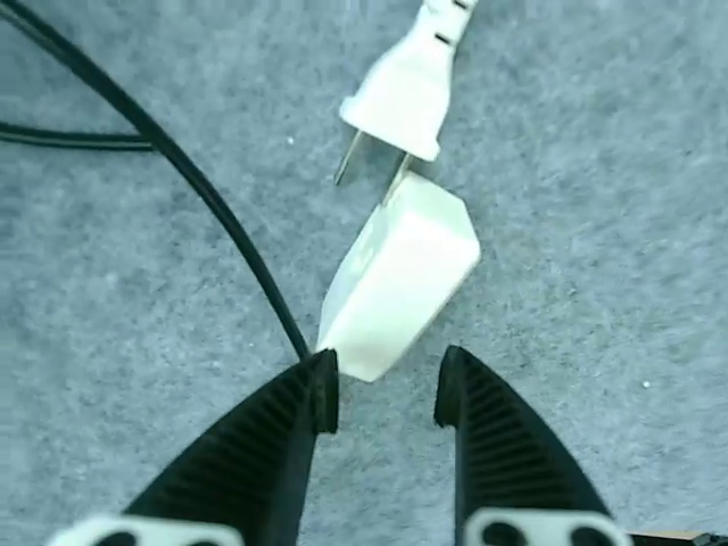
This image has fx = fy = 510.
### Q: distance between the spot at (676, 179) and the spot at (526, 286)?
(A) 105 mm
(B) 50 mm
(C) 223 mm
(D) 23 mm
B

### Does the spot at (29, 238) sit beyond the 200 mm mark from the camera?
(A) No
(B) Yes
A

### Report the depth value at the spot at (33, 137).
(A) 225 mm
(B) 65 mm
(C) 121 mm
C

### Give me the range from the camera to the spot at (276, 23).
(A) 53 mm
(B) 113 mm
B

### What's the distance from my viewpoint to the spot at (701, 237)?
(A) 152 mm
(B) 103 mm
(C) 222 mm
A

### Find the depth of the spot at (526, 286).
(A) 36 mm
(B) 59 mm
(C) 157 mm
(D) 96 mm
C

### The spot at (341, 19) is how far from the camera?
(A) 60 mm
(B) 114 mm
B

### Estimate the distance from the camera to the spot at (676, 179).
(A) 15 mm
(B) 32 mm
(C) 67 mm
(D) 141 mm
D

